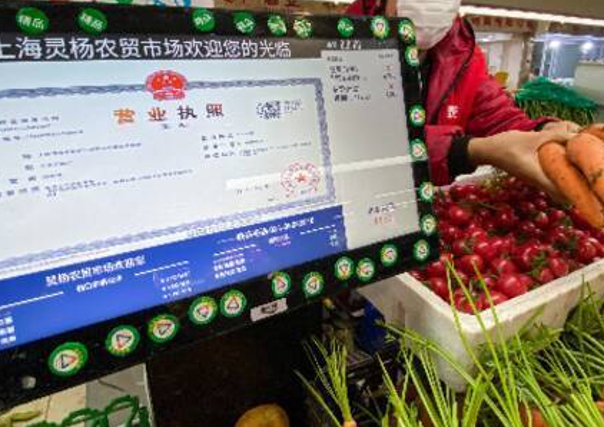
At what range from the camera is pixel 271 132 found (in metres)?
0.64

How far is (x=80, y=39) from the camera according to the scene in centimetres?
53

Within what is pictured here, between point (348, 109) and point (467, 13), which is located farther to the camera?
point (467, 13)

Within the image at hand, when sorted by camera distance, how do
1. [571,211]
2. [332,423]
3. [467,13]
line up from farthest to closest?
[467,13] → [571,211] → [332,423]

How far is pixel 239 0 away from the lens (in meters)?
6.45

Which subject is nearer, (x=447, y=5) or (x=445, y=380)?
(x=445, y=380)

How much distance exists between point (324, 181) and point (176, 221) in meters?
0.22

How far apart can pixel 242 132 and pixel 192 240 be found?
6.2 inches

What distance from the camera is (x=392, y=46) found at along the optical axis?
2.38 feet

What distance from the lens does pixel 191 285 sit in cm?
60

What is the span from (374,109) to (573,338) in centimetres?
74

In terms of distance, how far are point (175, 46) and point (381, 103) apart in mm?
317

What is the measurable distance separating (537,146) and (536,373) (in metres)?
0.51

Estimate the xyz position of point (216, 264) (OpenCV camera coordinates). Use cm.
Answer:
(-11, 7, 62)

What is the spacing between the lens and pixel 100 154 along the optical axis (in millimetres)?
545

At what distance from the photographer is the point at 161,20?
1.86 ft

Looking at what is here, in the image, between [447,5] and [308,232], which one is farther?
[447,5]

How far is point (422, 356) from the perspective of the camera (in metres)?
0.85

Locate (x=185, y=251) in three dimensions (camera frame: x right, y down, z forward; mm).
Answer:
(-147, 48, 596)

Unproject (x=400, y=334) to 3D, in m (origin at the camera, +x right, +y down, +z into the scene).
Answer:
(0.20, 0.25, 0.93)

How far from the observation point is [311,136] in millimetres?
666

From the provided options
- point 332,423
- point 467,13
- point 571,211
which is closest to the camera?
point 332,423

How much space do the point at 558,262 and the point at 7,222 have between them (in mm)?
1070
